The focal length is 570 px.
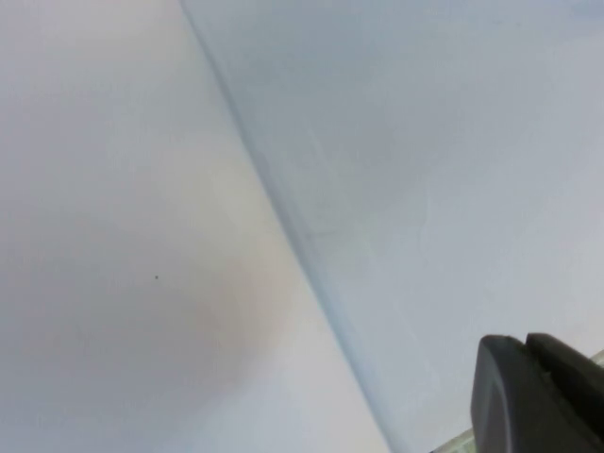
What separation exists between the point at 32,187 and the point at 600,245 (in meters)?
0.24

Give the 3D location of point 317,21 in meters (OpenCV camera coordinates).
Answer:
(0.009, -0.095, 0.255)

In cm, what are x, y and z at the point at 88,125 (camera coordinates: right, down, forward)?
(-8.2, -4.3, 22.5)

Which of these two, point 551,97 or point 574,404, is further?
point 551,97

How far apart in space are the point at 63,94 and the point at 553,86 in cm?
21.9

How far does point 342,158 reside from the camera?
242 mm

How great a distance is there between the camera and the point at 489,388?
102mm

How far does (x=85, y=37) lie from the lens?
234 millimetres

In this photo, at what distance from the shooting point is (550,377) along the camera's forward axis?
3.64 inches

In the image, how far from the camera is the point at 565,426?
0.255 feet

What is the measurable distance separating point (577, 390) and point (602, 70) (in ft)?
0.81

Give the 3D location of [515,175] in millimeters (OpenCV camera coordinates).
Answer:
(98, -27, 258)

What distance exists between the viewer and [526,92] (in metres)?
0.27

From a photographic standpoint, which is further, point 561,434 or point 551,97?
point 551,97

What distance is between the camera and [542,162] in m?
0.26

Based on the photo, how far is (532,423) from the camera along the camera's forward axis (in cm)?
7.9

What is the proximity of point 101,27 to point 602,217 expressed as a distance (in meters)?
0.23

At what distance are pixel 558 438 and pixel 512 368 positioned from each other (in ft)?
0.07

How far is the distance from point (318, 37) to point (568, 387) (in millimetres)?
200

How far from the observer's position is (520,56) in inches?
10.79

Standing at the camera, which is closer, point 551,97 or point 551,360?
point 551,360
